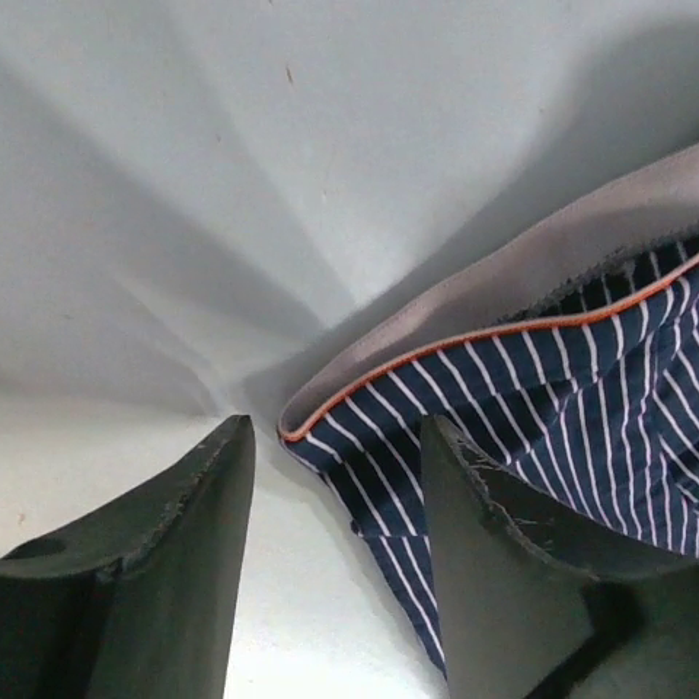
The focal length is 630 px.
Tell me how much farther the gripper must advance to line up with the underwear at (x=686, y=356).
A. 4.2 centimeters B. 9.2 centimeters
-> A. 4.2 centimeters
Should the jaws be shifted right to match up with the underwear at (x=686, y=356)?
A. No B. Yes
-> B. Yes
